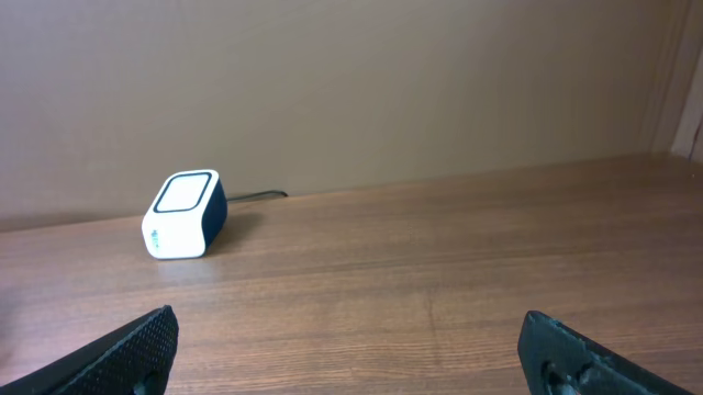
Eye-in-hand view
Q1. How should I move, left or right, to get my gripper in line with the white barcode scanner?
A1. left

Q2. What's the approach-axis offset to the white barcode scanner from the fingertips? Answer in meters.
A2. approx. 0.354 m

